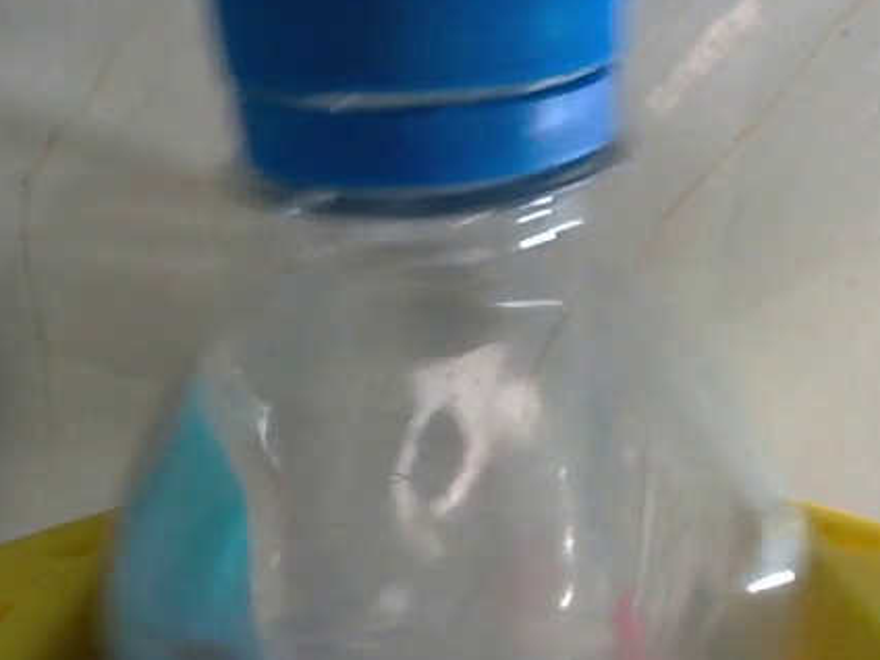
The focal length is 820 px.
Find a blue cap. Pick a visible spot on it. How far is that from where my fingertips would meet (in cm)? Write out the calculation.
Where the fingertips would meet: pixel (460, 543), depth ≈ 9.4 cm
Blue cap: pixel (416, 3), depth ≈ 7.5 cm
Forward = object depth - fingertip depth = 7.5 - 9.4 = -1.9 cm
Right of the fingertips ≈ -0.4 cm
Down from the fingertips ≈ -5.7 cm
Total distance = √(forward² + right² + down²) = √((-1.9)² + (-0.4)² + (-5.7)²) = 6.0 cm
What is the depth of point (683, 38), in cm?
9.1
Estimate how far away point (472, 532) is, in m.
0.094
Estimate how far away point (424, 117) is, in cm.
8.0
